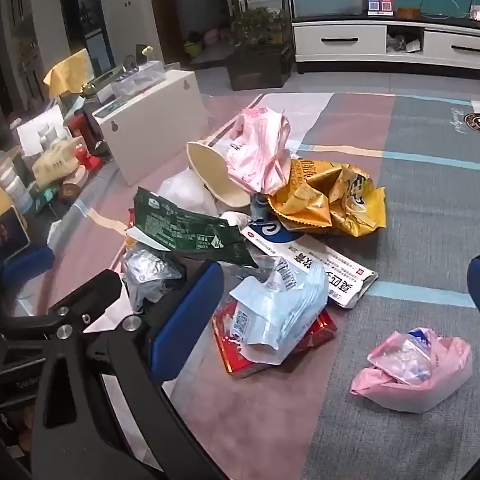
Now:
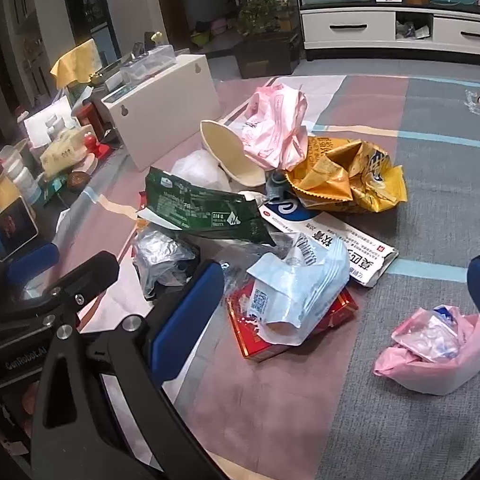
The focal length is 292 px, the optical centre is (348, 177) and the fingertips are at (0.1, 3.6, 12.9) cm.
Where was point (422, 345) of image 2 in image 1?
[396, 368]
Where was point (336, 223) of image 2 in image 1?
[317, 246]
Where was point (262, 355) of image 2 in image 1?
[245, 372]
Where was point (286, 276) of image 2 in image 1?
[265, 300]
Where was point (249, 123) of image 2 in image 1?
[234, 145]
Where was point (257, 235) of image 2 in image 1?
[240, 258]
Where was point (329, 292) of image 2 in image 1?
[307, 315]
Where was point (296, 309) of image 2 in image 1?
[274, 333]
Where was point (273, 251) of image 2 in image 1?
[255, 274]
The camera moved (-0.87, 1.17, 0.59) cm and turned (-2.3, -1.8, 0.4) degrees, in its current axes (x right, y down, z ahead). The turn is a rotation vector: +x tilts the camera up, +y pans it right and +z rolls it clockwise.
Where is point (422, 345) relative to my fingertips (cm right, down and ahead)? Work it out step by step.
In image 1: (396, 368)
Lens distortion: too large to triangulate
Estimated depth ≈ 15.0 cm
Right of the camera ≈ 4.5 cm
Down from the camera ≈ 10.2 cm
Offset = (right, down, depth) − fingertips = (4.5, 10.2, 15.0) − (0.1, 3.6, 12.9) = (4.4, 6.6, 2.1) cm
Is that point where the fingertips would close? no
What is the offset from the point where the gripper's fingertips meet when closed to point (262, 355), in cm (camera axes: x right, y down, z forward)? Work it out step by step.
In image 1: (245, 372)
Lens distortion: too large to triangulate
Estimated depth ≈ 18.1 cm
Right of the camera ≈ -6.4 cm
Down from the camera ≈ 13.3 cm
Offset = (right, down, depth) − fingertips = (-6.4, 13.3, 18.1) − (0.1, 3.6, 12.9) = (-6.5, 9.7, 5.2) cm
Is that point where the fingertips would close? no
